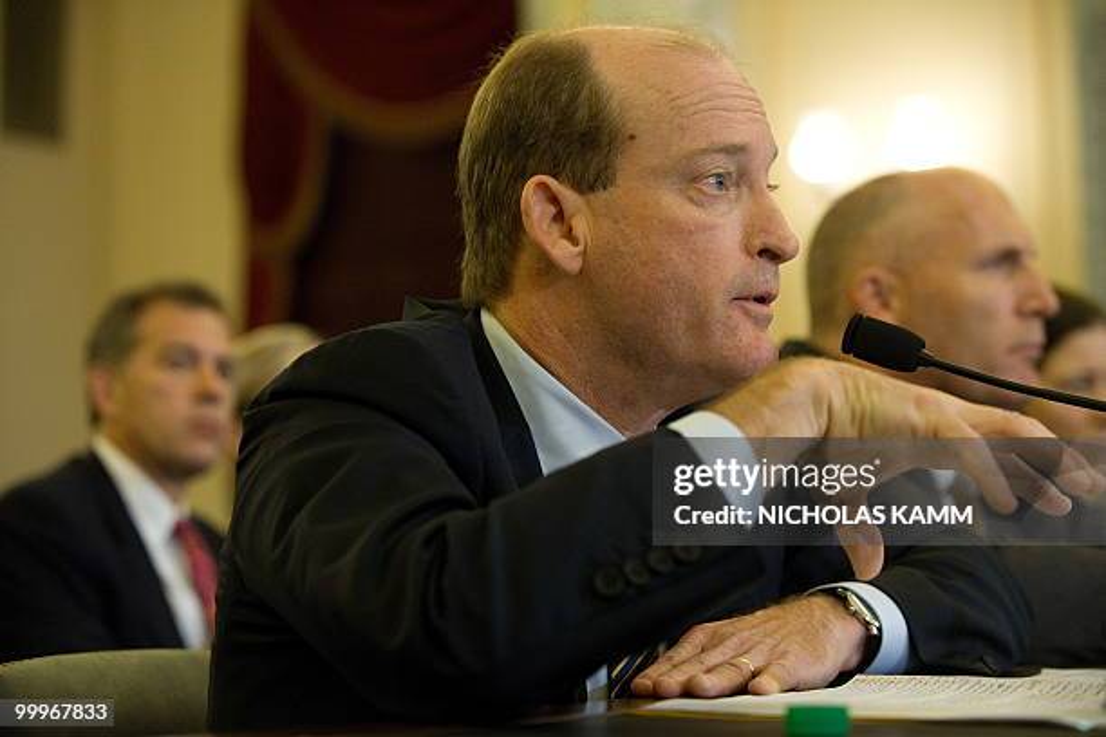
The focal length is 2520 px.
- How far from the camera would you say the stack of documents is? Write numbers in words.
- One hundred sixty-six centimetres
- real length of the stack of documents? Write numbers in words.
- Thirty centimetres
